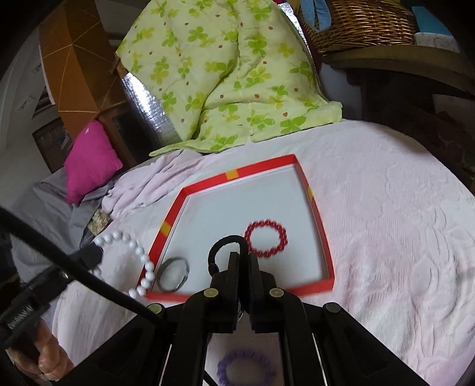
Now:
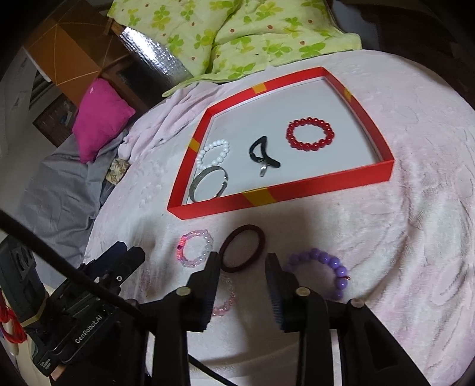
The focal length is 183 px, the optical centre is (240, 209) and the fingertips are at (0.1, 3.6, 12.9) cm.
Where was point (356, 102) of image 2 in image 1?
[314, 204]
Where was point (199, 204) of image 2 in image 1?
[163, 292]
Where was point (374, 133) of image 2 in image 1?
[324, 242]
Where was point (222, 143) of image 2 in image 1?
[190, 232]
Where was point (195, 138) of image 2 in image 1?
[167, 220]
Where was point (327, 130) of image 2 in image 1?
[282, 235]
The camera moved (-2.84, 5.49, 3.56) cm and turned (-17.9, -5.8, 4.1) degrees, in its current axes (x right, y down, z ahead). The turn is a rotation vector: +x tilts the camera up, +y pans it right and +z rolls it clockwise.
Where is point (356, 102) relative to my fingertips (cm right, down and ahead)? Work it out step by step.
Same point in image 1: (314, 204)
Lens distortion: too large to triangulate
Depth ≈ 16.7 cm
Right of the camera ≈ 14.6 cm
Down from the camera ≈ -13.5 cm
Offset = (right, down, depth) - fingertips = (14.6, -13.5, 16.7) - (0.1, 3.6, 12.9) = (14.5, -17.1, 3.8) cm
Between the fingers? no
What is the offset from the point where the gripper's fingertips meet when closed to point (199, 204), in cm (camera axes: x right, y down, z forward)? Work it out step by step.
Same point in image 1: (163, 292)
Lens distortion: too large to triangulate
Depth ≈ 20.6 cm
Right of the camera = (x - centre x) * depth / focal length = (199 - 240) * 20.6 / 183 = -4.6 cm
Down from the camera = (y - centre y) * depth / focal length = (204 - 209) * 20.6 / 183 = -0.6 cm
Offset = (right, down, depth) - fingertips = (-4.6, -0.6, 20.6) - (0.1, 3.6, 12.9) = (-4.7, -4.2, 7.7) cm
Between the fingers? no
